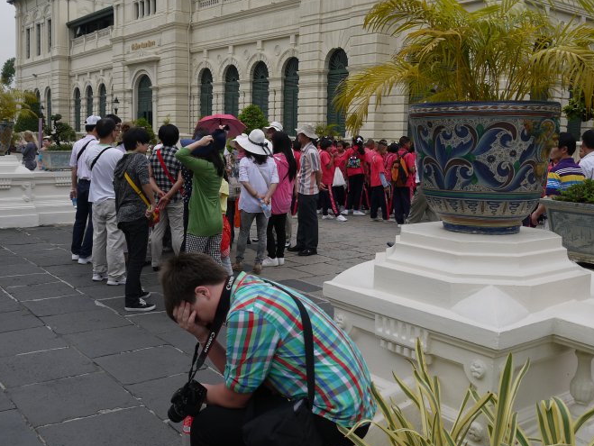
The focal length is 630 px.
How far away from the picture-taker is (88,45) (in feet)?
150

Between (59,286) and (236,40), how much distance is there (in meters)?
25.3

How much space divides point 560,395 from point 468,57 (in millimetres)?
1688

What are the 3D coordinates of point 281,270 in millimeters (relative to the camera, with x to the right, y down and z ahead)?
(-199, 626, 8291)

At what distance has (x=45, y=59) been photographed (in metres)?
52.2

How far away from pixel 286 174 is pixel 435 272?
18.9ft

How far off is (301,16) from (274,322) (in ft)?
82.2

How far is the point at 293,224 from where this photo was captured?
41.0ft

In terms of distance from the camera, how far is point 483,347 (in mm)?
2560

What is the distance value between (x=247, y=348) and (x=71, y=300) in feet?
16.1

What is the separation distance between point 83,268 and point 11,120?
913 cm

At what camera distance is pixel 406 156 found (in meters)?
12.1

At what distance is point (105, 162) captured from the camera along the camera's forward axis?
730 cm

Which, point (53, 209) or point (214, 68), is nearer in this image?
point (53, 209)

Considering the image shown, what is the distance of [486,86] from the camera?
3.18 metres

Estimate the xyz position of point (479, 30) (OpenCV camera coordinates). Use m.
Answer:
(0.91, -0.96, 3.11)

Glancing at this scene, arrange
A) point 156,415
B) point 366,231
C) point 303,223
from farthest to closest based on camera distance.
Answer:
point 366,231 → point 303,223 → point 156,415

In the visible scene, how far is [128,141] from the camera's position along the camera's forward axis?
22.0 ft

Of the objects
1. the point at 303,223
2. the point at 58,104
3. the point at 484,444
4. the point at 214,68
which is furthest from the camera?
the point at 58,104

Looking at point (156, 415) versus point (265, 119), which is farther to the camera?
point (265, 119)

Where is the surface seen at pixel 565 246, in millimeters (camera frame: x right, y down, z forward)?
(1784, 155, 4155)

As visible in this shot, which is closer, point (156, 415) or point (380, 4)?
point (380, 4)

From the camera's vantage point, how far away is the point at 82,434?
3652 mm
